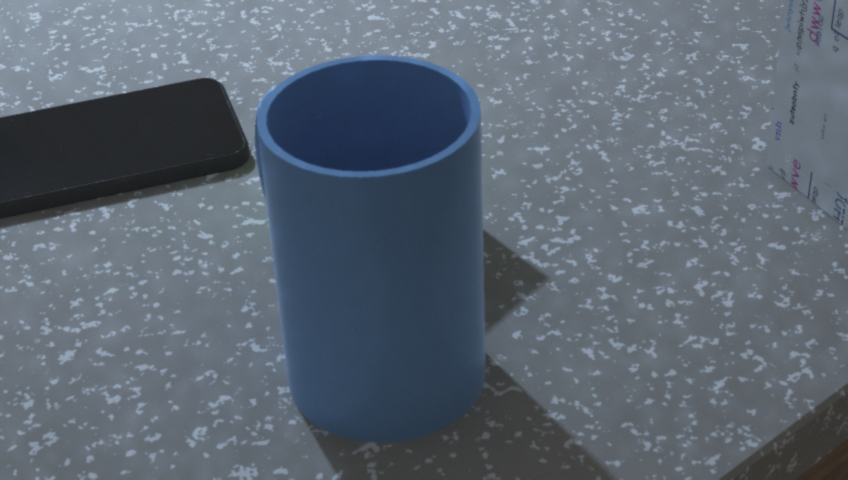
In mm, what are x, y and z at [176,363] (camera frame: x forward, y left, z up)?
(579, 91, -46)

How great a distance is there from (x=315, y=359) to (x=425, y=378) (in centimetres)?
3.8

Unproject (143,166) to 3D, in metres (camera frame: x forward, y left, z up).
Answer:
(0.668, 0.119, 0.031)

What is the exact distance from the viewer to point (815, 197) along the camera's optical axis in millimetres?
640

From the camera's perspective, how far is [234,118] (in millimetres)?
696

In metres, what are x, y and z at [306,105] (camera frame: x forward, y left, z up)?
(0.530, 0.040, 0.045)

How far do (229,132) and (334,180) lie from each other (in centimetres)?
21.9

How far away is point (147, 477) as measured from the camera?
1.751ft

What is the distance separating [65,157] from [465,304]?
0.765 feet

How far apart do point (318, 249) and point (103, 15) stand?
1.121 ft

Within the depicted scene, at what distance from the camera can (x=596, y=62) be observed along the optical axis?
0.738 meters

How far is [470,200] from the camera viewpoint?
1.653 feet

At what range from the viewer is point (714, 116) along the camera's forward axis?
697 mm

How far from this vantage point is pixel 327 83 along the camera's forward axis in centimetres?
53.1

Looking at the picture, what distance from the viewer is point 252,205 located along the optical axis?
2.155 ft

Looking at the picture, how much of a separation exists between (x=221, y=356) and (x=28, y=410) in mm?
72

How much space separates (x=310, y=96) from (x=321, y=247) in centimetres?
6.1

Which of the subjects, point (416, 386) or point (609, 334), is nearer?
point (416, 386)

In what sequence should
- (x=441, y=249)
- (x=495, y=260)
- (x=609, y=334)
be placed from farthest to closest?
(x=495, y=260) > (x=609, y=334) > (x=441, y=249)

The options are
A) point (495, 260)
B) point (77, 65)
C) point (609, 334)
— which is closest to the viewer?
point (609, 334)

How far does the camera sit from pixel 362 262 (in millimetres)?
495

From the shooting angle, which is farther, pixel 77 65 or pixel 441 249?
pixel 77 65

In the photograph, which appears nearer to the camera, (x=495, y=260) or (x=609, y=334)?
(x=609, y=334)
